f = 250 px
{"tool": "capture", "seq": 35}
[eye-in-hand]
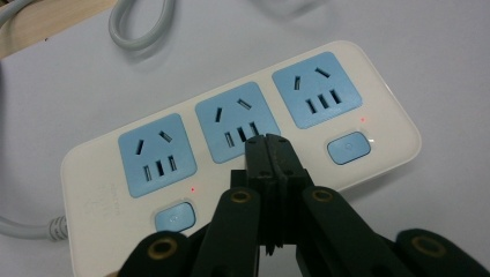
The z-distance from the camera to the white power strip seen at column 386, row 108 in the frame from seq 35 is 117 millimeters.
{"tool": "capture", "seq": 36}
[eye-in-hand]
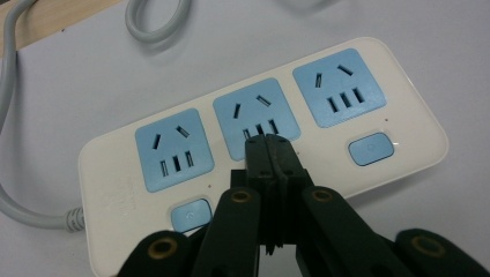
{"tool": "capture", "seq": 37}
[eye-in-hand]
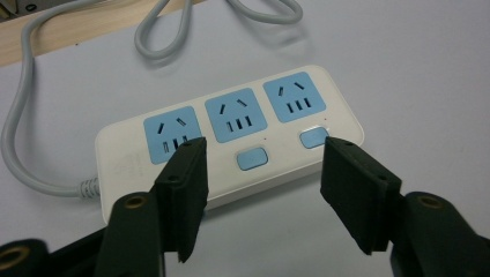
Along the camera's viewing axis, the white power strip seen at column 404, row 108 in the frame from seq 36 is 113 millimeters out.
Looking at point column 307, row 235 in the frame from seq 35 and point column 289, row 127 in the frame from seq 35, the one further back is point column 289, row 127 in the frame from seq 35.
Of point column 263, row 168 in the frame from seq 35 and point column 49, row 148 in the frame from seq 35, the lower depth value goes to point column 263, row 168 in the frame from seq 35.
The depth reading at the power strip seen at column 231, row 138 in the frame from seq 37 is 159 millimeters.
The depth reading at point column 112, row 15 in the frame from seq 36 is 196 millimeters.
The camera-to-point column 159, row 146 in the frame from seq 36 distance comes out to 122 millimeters.
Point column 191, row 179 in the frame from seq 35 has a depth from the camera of 116 millimeters.
